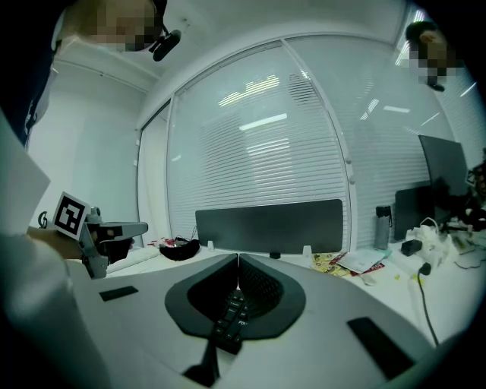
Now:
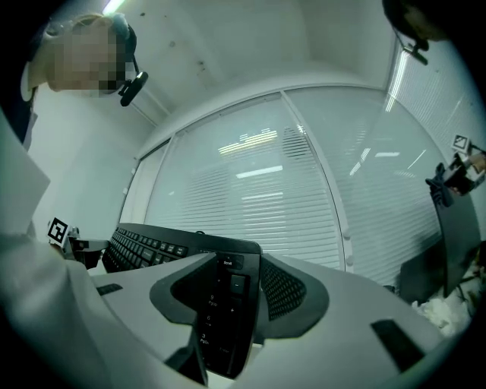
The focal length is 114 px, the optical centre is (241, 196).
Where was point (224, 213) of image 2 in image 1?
[244, 150]
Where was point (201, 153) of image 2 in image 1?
[209, 105]
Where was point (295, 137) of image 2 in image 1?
[300, 82]
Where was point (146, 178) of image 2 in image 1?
[154, 145]
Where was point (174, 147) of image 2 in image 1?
[176, 107]
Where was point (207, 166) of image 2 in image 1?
[219, 116]
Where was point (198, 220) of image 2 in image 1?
[222, 162]
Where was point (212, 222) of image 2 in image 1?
[235, 160]
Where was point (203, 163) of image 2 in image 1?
[214, 114]
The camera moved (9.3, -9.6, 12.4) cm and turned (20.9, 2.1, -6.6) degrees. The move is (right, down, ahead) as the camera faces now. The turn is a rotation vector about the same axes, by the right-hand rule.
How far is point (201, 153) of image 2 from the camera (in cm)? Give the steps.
Match in image 1: (209, 105)
Lens distortion: too large to triangulate
Depth by eye ≈ 81.2 cm
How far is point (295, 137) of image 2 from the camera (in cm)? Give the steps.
Match in image 1: (300, 82)
Lens distortion: too large to triangulate
Depth by eye ≈ 56.5 cm
